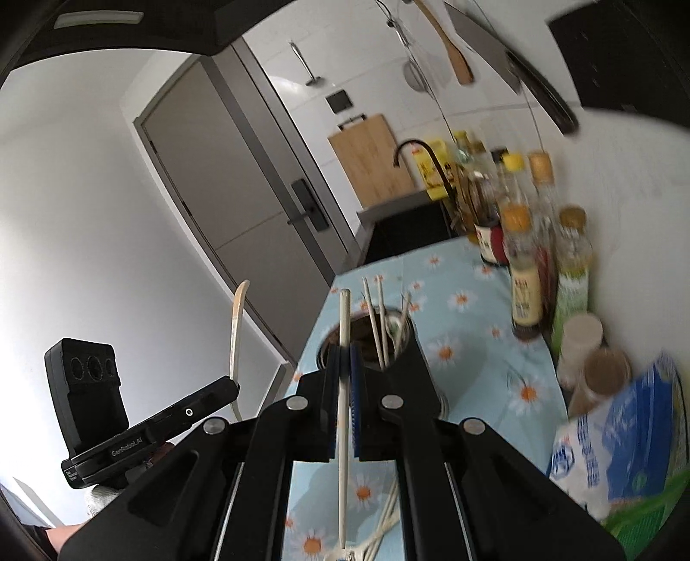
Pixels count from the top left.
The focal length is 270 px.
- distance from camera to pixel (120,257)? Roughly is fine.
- 41 inches
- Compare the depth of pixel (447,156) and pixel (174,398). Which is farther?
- pixel (174,398)
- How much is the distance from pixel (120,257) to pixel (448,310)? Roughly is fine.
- 60 inches
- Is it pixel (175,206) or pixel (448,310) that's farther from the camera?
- pixel (175,206)
